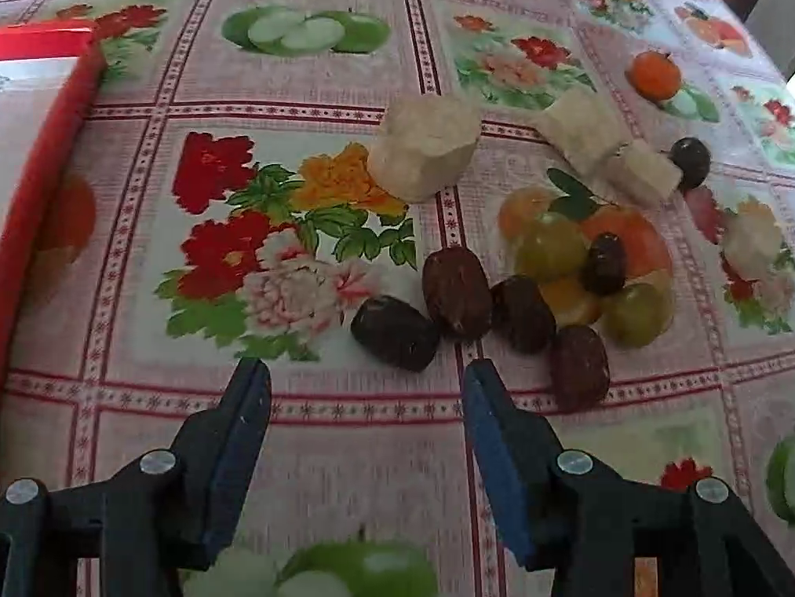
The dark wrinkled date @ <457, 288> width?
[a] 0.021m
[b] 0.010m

a

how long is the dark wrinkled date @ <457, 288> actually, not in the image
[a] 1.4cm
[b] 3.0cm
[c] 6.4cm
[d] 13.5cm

b

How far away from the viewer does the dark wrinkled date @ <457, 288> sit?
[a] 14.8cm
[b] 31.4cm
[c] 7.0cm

a

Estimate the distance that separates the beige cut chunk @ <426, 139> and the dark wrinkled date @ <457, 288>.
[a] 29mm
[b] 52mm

b

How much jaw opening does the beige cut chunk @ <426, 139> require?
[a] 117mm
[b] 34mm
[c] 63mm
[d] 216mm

b

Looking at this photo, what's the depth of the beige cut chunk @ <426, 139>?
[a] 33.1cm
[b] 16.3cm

b

